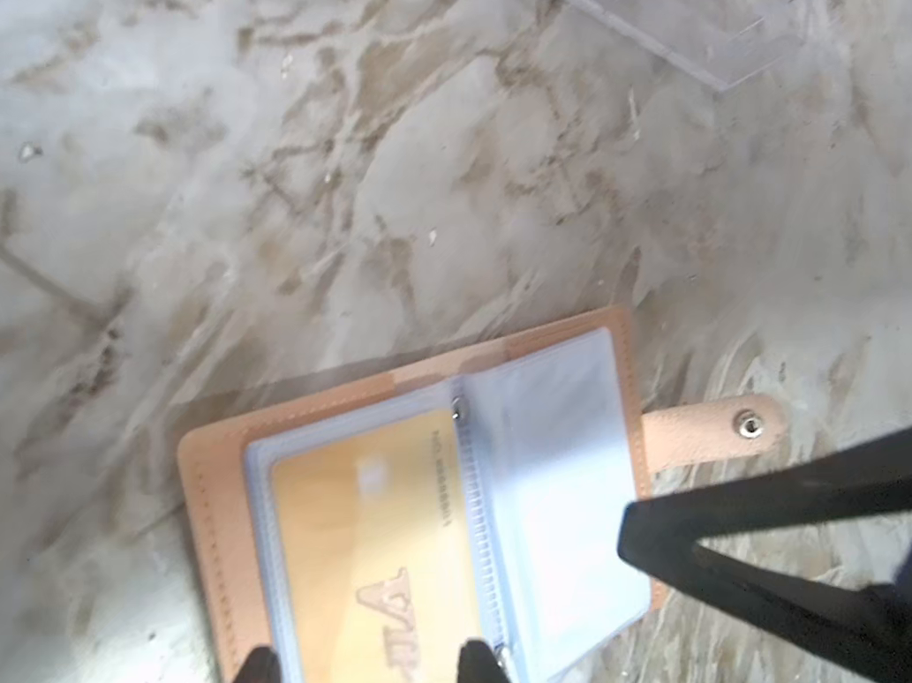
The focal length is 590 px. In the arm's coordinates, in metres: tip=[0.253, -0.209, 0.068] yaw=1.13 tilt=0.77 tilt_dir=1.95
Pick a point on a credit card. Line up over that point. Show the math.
Credit card: at (358, 577)
Where the gripper would land: (251, 587)
Offset right in the picture: about 0.027 m
Offset up in the picture: about -0.002 m
Picture right, in the arm's axes = (cos(yaw), sin(yaw)) = (cos(1.13), sin(1.13)) = (0.427, 0.904)
Picture up, in the arm's axes = (-sin(yaw), cos(yaw)) = (-0.904, 0.427)
Move = offset right * picture right + offset up * picture up = 0.027 * (0.427, 0.904) + (-0.002) * (-0.904, 0.427) = (0.013, 0.024) m
New position = tip + move = (0.253, -0.209) + (0.013, 0.024) = (0.266, -0.185) m
Length of the move = sqrt(0.013^2 + 0.024^2) = 0.027 m
Lined up before the move (within 0.02 m)? 0.027 >= 0.02, so no
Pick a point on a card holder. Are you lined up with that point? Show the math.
Card holder: at (215, 493)
Where the gripper would land: (251, 587)
Offset right in the picture: about -0.008 m
Offset up in the picture: about 0.020 m
Picture right, in the arm's axes = (cos(yaw), sin(yaw)) = (cos(1.13), sin(1.13)) = (0.427, 0.904)
Picture up, in the arm's axes = (-sin(yaw), cos(yaw)) = (-0.904, 0.427)
Move = offset right * picture right + offset up * picture up = -0.008 * (0.427, 0.904) + 0.020 * (-0.904, 0.427) = (-0.021, 0.001) m
New position = tip + move = (0.253, -0.209) + (-0.021, 0.001) = (0.232, -0.208) m
Length of the move = sqrt((-0.021)^2 + 0.001^2) = 0.021 m
Lined up (within 0.02 m)? 0.021 >= 0.02, so no
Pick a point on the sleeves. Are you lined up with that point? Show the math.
Sleeves: at (550, 503)
Where the gripper would land: (251, 587)
Offset right in the picture: about 0.095 m
Offset up in the picture: about 0.009 m
Picture right, in the arm's axes = (cos(yaw), sin(yaw)) = (cos(1.13), sin(1.13)) = (0.427, 0.904)
Picture up, in the arm's axes = (-sin(yaw), cos(yaw)) = (-0.904, 0.427)
Move = offset right * picture right + offset up * picture up = 0.095 * (0.427, 0.904) + 0.009 * (-0.904, 0.427) = (0.032, 0.090) m
New position = tip + move = (0.253, -0.209) + (0.032, 0.090) = (0.285, -0.119) m
Length of the move = sqrt(0.032^2 + 0.090^2) = 0.096 m
Lined up (within 0.02 m)? 0.096 >= 0.02, so no
